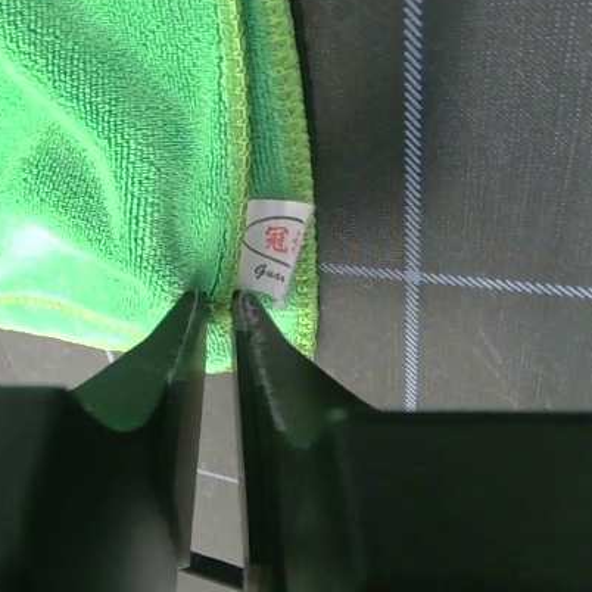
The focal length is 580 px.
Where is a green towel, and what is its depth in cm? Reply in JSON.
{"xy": [27, 90], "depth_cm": 14.2}
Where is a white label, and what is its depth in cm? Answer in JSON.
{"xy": [276, 224], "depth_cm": 14.0}
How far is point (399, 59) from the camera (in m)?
0.112
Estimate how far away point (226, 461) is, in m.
0.219
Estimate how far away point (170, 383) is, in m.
0.086
